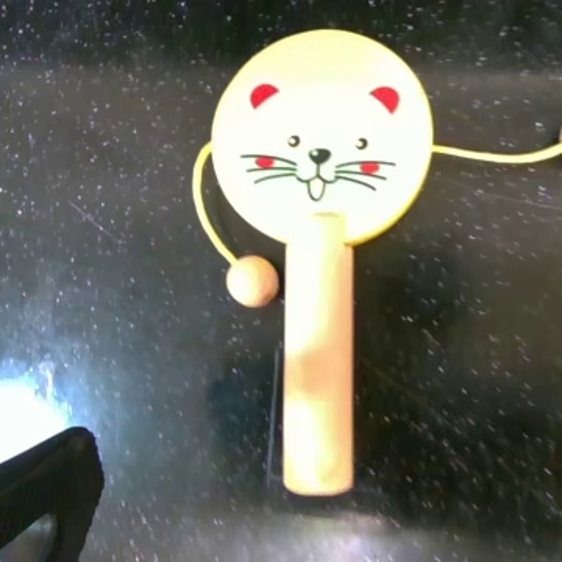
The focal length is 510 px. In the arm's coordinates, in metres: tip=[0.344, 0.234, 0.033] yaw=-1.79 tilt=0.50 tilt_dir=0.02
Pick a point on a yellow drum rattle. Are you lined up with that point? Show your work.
Yellow drum rattle: pixel (322, 147)
Spot straight below the gripper: (348, 430)
Offset right in the picture: about -0.009 m
Offset up in the picture: about 0.062 m
Picture right, in the arm's axes = (cos(yaw), sin(yaw)) = (cos(-1.79), sin(-1.79)) = (-0.217, -0.976)
Picture up, in the arm's axes = (-sin(yaw), cos(yaw)) = (0.976, -0.217)
Move = offset right * picture right + offset up * picture up = -0.009 * (-0.217, -0.976) + 0.062 * (0.976, -0.217) = (0.062, -0.005) m
Goal = tip + move = (0.344, 0.234) + (0.062, -0.005) = (0.406, 0.229) m
Length of the move = sqrt(0.062^2 + (-0.005)^2) = 0.062 m
Lined up (within 0.02 m)? 0.062 >= 0.02, so no
